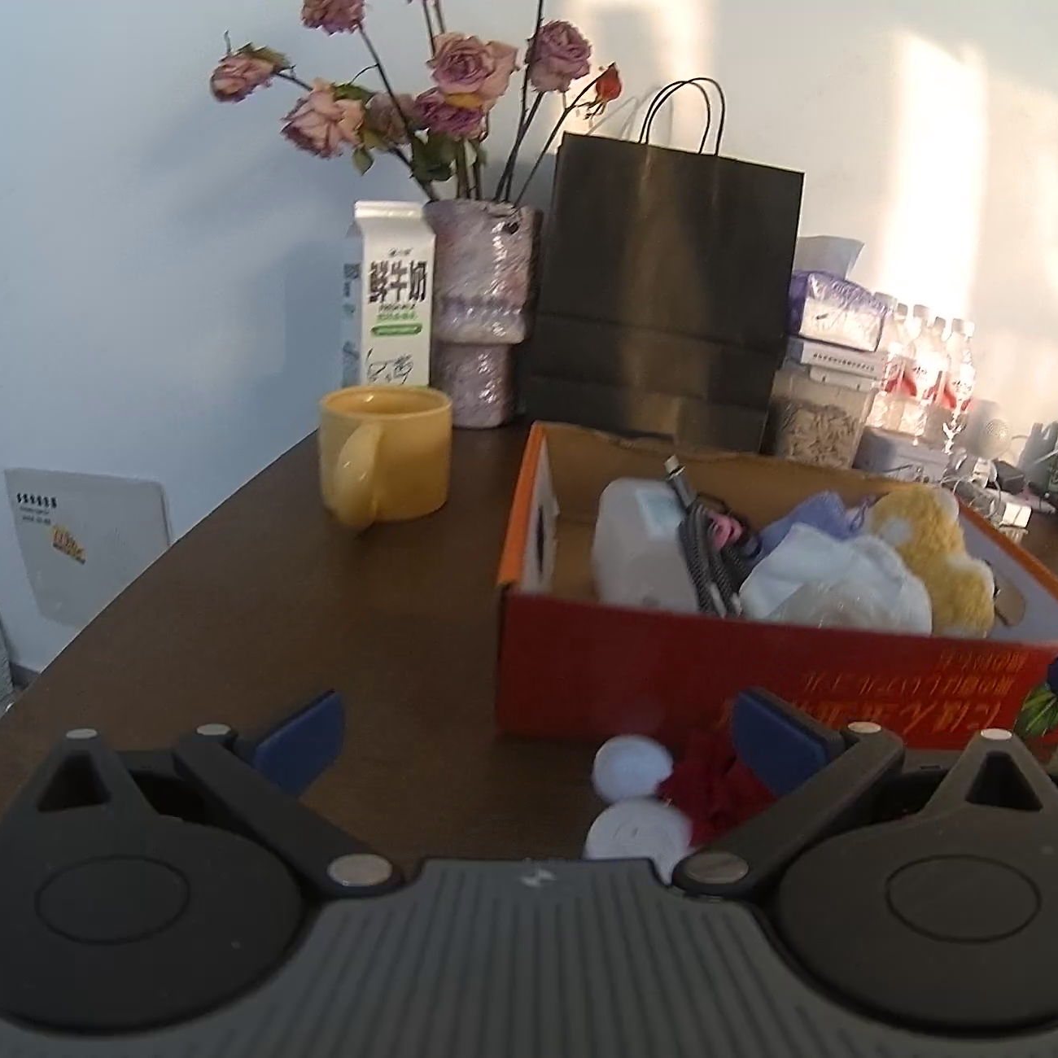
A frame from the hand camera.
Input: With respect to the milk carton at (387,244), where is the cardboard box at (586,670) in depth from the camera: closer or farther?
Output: closer
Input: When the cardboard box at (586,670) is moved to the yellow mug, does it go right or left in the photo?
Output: left
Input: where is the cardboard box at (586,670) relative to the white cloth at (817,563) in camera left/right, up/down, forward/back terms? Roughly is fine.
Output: 13 centimetres to the left, 4 centimetres down, 7 centimetres back
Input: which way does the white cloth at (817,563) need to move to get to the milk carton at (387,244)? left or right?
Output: left
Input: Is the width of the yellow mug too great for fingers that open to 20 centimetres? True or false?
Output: false
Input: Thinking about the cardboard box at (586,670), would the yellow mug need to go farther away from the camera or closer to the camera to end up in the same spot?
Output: closer
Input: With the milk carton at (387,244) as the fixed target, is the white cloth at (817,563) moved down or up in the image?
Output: up
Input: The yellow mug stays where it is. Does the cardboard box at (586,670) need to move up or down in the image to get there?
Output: up
